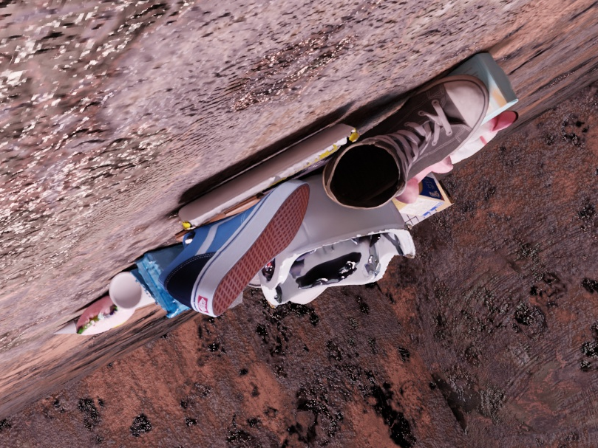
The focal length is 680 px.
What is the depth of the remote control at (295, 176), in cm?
90.3
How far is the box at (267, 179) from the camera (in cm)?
75.1
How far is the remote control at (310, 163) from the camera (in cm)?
86.3
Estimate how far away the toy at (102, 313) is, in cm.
104.4
